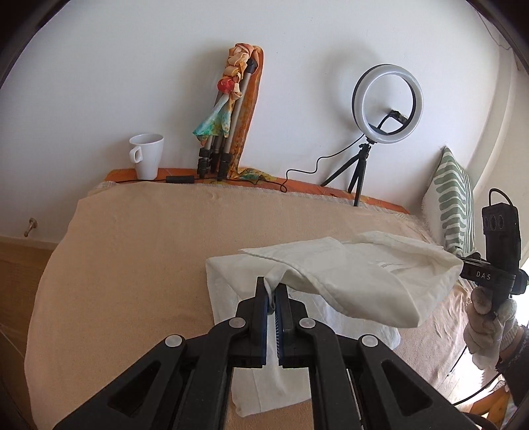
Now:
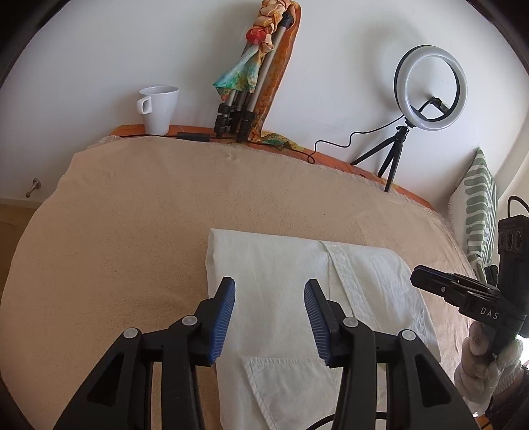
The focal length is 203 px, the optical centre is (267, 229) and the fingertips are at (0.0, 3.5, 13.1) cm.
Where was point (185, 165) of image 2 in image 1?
[177, 207]
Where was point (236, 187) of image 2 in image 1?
[221, 223]
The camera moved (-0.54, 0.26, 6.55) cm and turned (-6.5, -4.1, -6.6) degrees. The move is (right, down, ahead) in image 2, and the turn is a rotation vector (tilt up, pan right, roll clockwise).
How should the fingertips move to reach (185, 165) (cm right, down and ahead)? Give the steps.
In image 1: (177, 207)
Lens distortion: small
Without the rotation = (177, 207) rotated by (6.5, 4.1, 6.6) degrees = (197, 175)
Parallax in x = 197 − 185 = 12 px
Pixels from centre = 197 − 267 = -70 px
Depth = (focal length × move right − pixels from centre × move ahead) / parallax = (203 × (-0.54) − (-70) × 6.55) / 12 = (-109.62 − (-458.5)) / 12 = 348.88 / 12 = 29.1 cm
Right of the camera ≈ -12.9 cm
Down from the camera ≈ -10.1 cm
From the fingertips = (right, down, depth) − fingertips = (-12.9, -10.1, 29.1) − (0.0, 3.5, 13.1) = (-12.9, -13.6, 16.0) cm
Between the fingers? no
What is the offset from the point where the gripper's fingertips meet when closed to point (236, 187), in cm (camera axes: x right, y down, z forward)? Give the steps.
In image 1: (221, 223)
Lens distortion: small
Without the rotation = (221, 223) rotated by (6.5, 4.1, 6.6) degrees = (238, 196)
Parallax in y = 196 − 187 = 9 px, too small to triangulate
Depth by eye ≈ 29.0 cm
Right of the camera = (x − centre x) × depth / focal length = (236 − 267) × 29.0 / 203 = -4.4 cm
Down from the camera = (y − centre y) × depth / focal length = (187 − 229) × 29.0 / 203 = -6.0 cm
From the fingertips = (right, down, depth) − fingertips = (-4.4, -6.0, 29.0) − (0.0, 3.5, 13.1) = (-4.4, -9.5, 15.9) cm
Between the fingers? no
